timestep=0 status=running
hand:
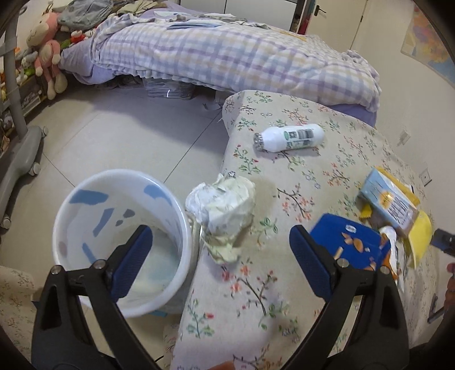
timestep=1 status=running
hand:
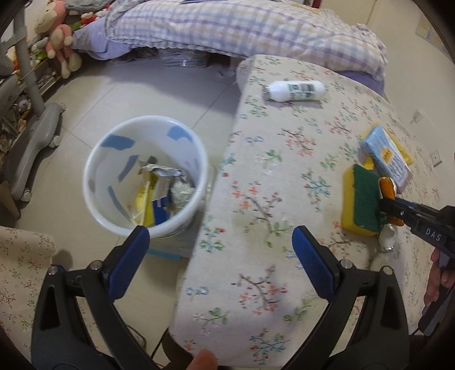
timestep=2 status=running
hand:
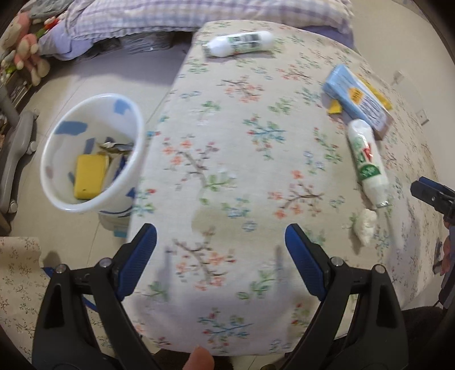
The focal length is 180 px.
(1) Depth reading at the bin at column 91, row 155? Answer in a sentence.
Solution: In camera coordinates, the bin at column 91, row 155 has a depth of 0.260 m.
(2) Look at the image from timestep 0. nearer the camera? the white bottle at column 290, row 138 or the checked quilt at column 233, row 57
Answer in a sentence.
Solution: Of the white bottle at column 290, row 138 and the checked quilt at column 233, row 57, the lower depth value goes to the white bottle.
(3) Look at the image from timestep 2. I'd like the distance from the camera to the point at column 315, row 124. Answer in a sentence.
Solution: Along the camera's viewing axis, the point at column 315, row 124 is 0.191 m out.
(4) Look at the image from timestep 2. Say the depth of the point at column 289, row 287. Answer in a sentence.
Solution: Relative to the camera, the point at column 289, row 287 sits at a depth of 0.129 m.
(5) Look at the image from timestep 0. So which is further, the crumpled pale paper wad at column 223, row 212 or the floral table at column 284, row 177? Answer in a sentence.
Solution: When the crumpled pale paper wad at column 223, row 212 and the floral table at column 284, row 177 are compared by camera distance, the farther is the floral table.
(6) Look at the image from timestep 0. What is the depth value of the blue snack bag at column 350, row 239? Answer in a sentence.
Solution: The blue snack bag at column 350, row 239 lies at roughly 0.143 m from the camera.
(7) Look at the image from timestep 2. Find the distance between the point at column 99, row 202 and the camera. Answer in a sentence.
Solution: The photo places the point at column 99, row 202 at a depth of 0.160 m.
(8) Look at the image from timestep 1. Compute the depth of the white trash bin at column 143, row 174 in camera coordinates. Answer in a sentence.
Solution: Judging by eye, the white trash bin at column 143, row 174 is 0.336 m from the camera.
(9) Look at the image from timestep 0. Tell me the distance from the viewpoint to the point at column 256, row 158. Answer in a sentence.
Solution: In camera coordinates, the point at column 256, row 158 has a depth of 0.244 m.
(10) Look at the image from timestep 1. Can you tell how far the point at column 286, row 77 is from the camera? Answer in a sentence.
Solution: The photo places the point at column 286, row 77 at a depth of 0.305 m.
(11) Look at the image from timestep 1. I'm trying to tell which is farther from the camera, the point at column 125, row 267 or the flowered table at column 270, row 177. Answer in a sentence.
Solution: Of the point at column 125, row 267 and the flowered table at column 270, row 177, the one sitting further away is the flowered table at column 270, row 177.
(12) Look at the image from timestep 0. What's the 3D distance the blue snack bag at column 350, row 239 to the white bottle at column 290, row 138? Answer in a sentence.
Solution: Measured point to point, the blue snack bag at column 350, row 239 and the white bottle at column 290, row 138 are 0.156 m apart.
